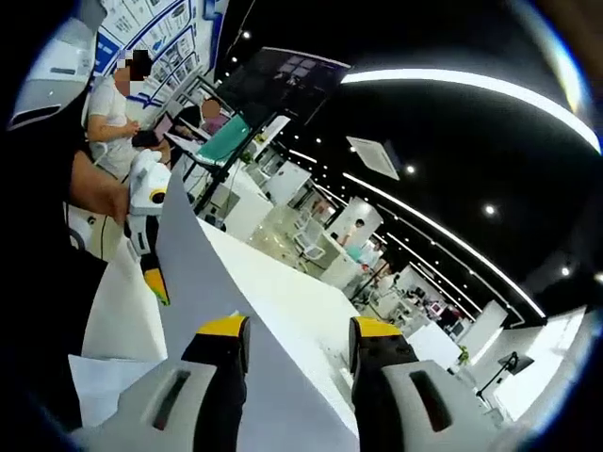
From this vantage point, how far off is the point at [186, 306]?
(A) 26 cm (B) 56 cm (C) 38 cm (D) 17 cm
(D) 17 cm
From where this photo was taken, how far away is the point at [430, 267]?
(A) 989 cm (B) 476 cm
(B) 476 cm
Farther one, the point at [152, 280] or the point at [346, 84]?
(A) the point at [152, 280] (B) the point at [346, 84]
(B) the point at [346, 84]
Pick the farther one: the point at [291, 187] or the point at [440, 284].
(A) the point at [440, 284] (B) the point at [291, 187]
(A) the point at [440, 284]
